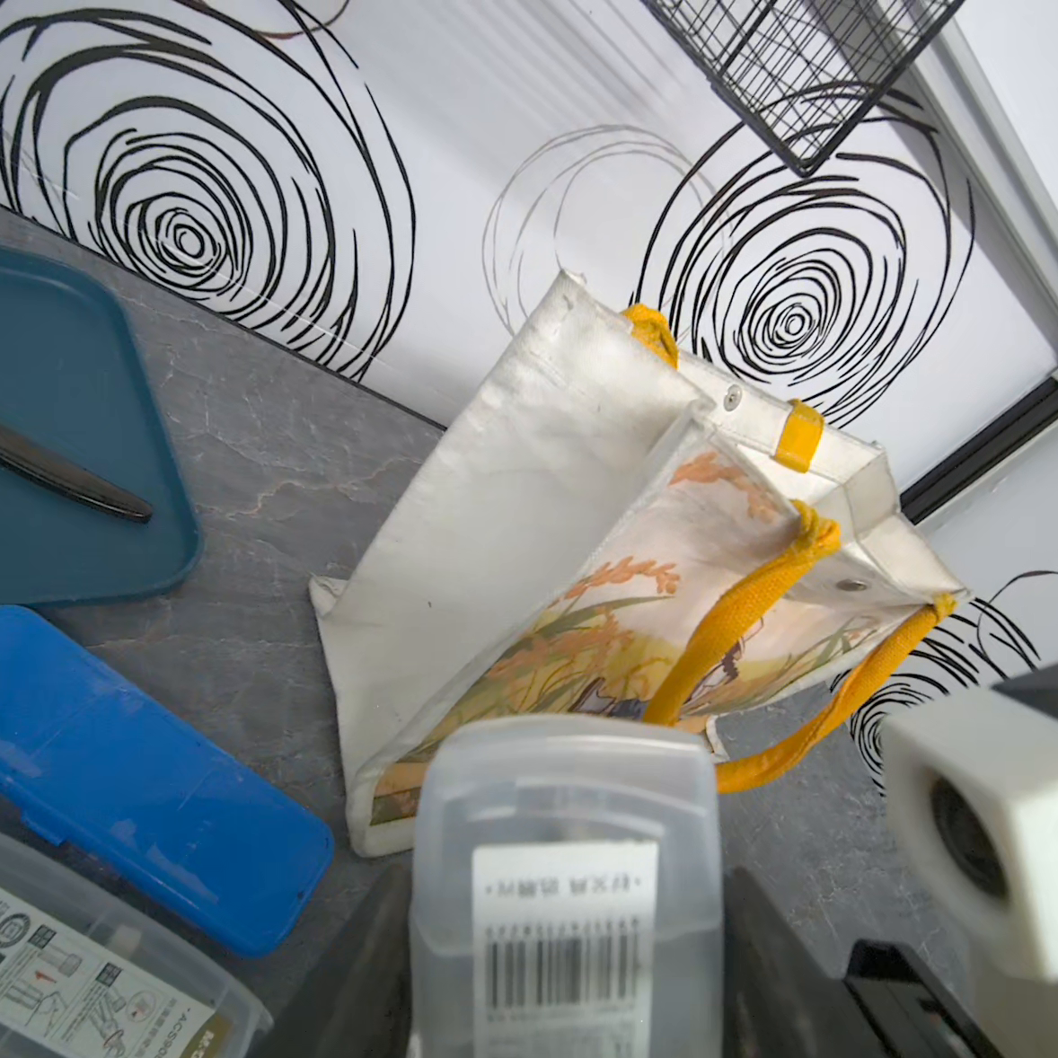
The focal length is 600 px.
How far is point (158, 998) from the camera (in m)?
0.19
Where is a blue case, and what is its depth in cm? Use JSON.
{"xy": [117, 780], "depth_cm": 22.2}
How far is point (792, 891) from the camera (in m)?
0.45
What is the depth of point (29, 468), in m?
0.28
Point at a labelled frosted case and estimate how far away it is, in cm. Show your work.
Location: (566, 922)
Edge pixels: (413, 897), (721, 894)
Apparent size = √((721 - 413)² + (897 - 894)²) = 308 px
Actual size ≈ 4.2 cm
Depth = focal length × actual size / apparent size = 600 × 4.2 / 308 = 8.2 cm
